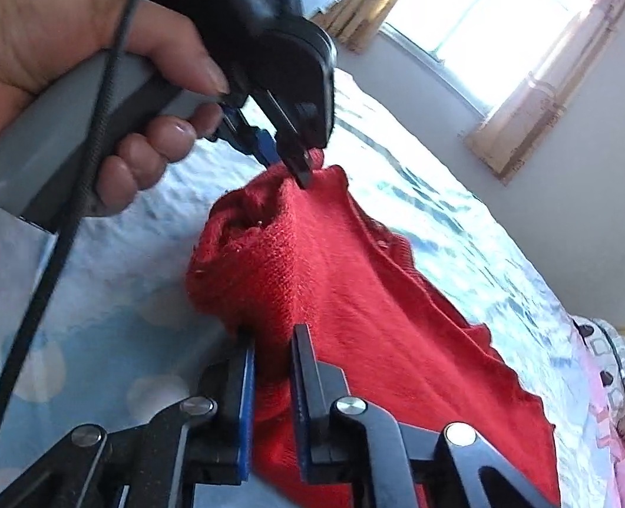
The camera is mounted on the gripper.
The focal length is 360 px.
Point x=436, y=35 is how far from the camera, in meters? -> About 1.675 meters from the camera.
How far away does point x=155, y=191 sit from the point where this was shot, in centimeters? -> It's about 20.0 centimeters away.
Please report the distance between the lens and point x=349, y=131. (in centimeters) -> Around 57.7 centimeters.
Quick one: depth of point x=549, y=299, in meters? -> Close to 0.904 meters.
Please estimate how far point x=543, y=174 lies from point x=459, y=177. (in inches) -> Somewhere around 19.1 inches.
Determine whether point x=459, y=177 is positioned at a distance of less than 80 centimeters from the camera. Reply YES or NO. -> NO
